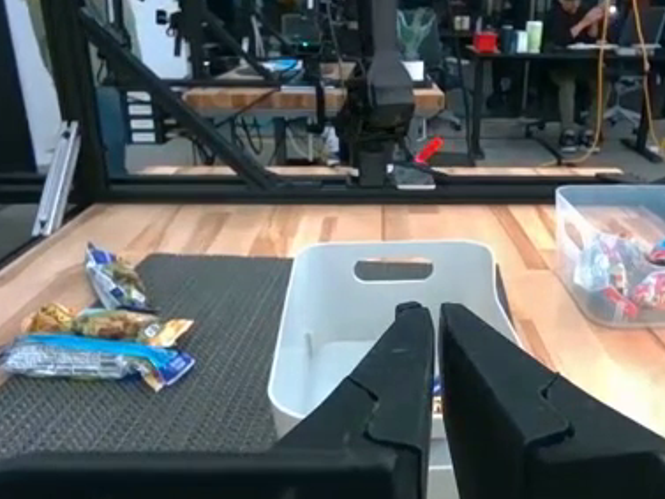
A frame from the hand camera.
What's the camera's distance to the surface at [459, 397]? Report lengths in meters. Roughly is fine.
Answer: approximately 0.09 meters
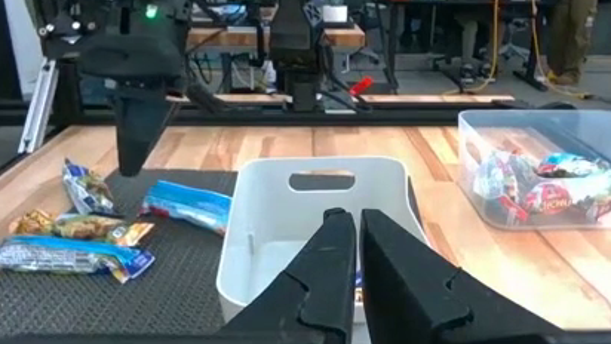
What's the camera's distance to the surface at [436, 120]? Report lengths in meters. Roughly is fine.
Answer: approximately 0.77 meters
